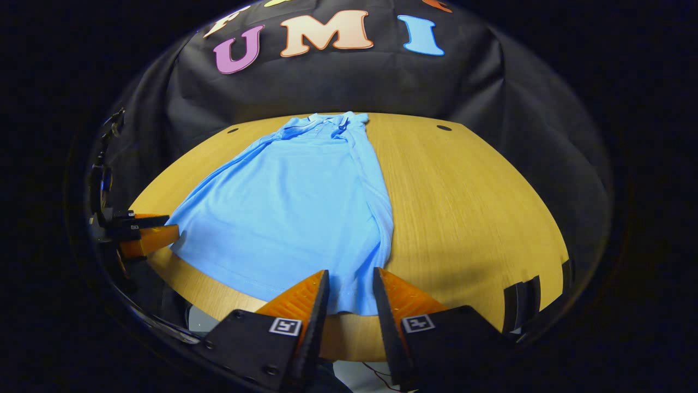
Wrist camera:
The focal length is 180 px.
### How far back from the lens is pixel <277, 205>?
0.225 m.

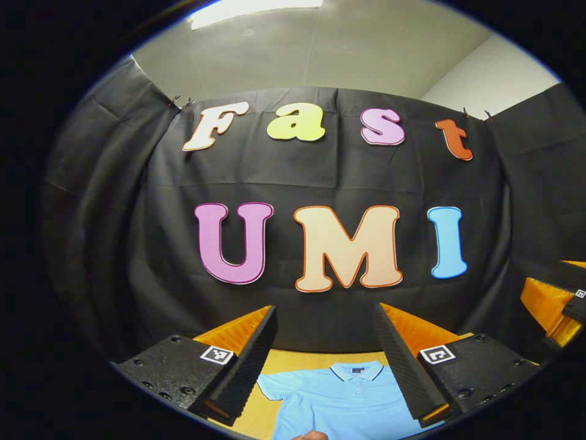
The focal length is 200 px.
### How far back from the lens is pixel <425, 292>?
0.474 m.

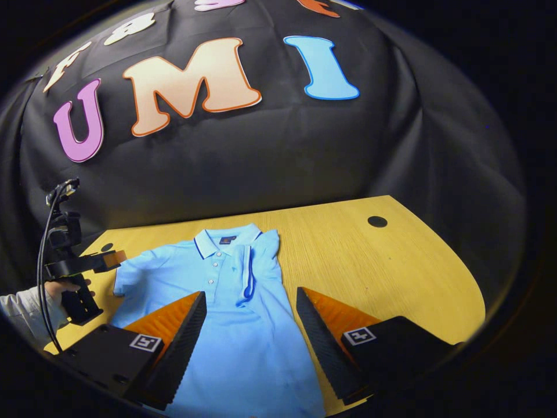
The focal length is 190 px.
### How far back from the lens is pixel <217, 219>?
0.532 m.

